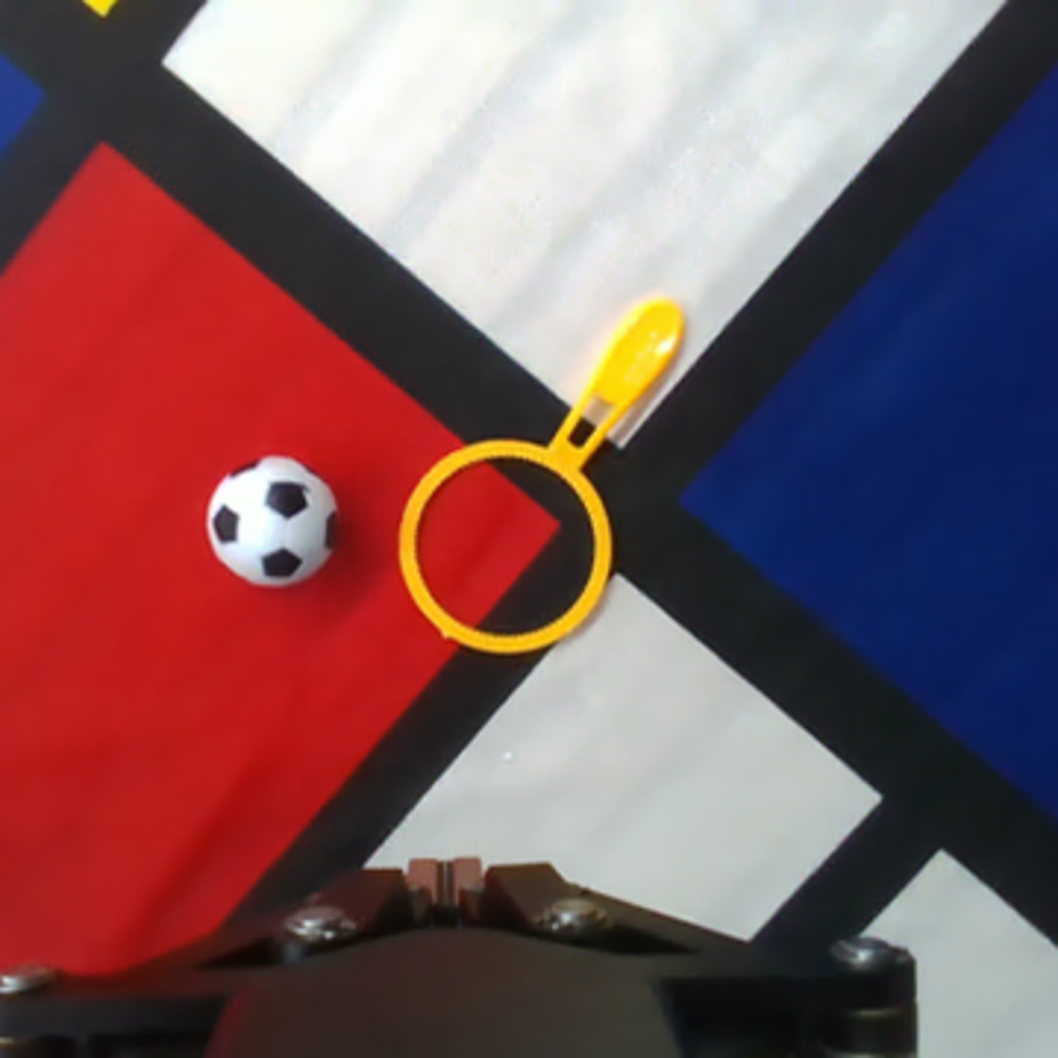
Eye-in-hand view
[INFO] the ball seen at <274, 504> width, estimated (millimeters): 35
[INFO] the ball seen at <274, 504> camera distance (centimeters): 35
